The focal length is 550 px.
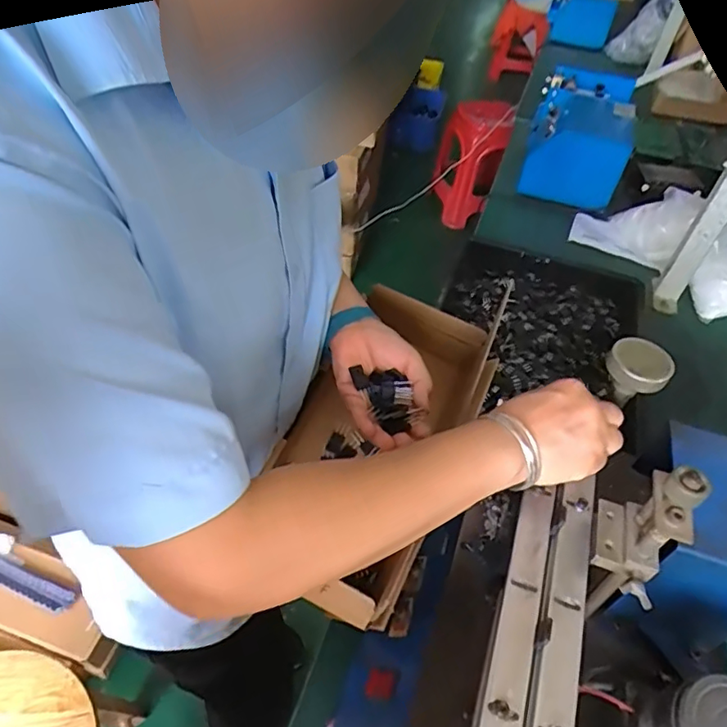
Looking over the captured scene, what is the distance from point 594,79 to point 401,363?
1.632 metres

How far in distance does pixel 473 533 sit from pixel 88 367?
1.423 ft

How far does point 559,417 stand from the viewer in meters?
0.420

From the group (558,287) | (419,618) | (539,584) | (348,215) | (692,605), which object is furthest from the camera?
(348,215)

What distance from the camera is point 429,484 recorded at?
362 millimetres

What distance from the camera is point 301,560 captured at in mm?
295

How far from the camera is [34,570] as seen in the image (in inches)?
47.80

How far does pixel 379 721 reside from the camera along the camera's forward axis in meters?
0.466

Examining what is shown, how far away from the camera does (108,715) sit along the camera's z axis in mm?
1030

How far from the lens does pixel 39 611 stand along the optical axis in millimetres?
1183

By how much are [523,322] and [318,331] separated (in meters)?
0.668

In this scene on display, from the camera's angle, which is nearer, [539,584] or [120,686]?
[539,584]

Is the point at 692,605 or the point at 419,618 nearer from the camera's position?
the point at 692,605

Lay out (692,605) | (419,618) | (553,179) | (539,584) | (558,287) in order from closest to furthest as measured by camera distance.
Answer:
1. (539,584)
2. (692,605)
3. (419,618)
4. (558,287)
5. (553,179)

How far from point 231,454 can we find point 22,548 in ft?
4.024

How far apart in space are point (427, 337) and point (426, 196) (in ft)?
7.015

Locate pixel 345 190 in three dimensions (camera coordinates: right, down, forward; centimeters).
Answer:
(-6.4, -62.7, 198.0)

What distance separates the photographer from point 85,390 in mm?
247

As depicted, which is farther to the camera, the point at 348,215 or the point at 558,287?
the point at 348,215

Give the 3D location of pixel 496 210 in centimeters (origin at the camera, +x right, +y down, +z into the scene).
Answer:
(35.4, -40.7, 145.7)

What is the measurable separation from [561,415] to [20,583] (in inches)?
50.31

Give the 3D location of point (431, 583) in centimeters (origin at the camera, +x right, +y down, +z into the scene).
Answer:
(6.8, 22.1, 54.9)

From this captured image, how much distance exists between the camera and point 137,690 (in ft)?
3.941
